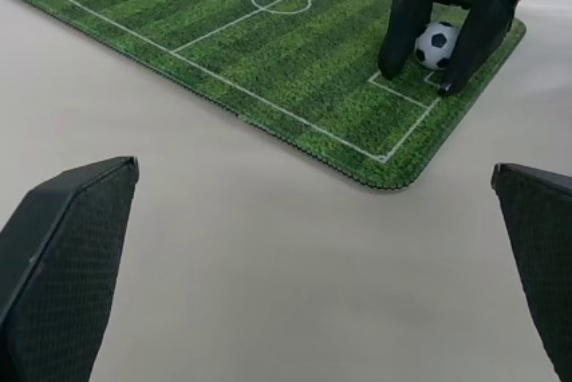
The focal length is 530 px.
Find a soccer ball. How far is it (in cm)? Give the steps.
Pixel: (433, 51)
Opposite edges: (427, 68), (443, 21)
Apparent span = sqrt((443 - 427)^2 + (68 - 21)^2) = 50 px
Physical span: about 2.2 cm
Distance = focal length * physical span / apparent span = 530 * 2.2 / 50 = 23.3 cm
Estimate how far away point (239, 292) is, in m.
0.142
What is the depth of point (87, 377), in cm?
7.8
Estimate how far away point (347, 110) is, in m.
0.212
